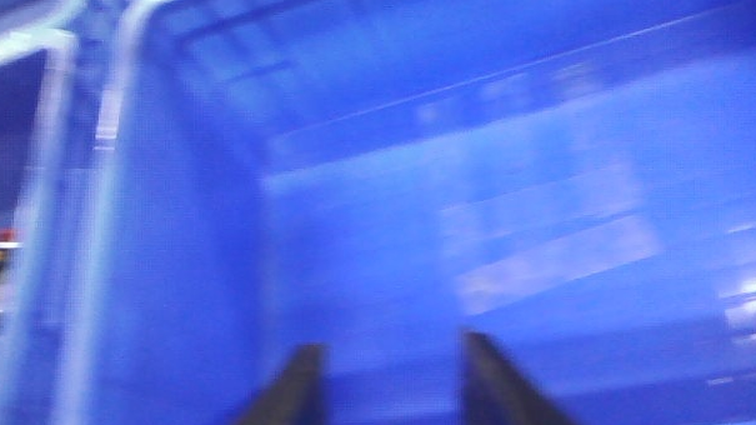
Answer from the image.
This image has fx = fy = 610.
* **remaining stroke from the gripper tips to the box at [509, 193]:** 327 mm
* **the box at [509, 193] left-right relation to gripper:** right
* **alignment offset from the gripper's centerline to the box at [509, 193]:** 88 mm right, 70 mm down
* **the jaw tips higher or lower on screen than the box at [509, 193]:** lower
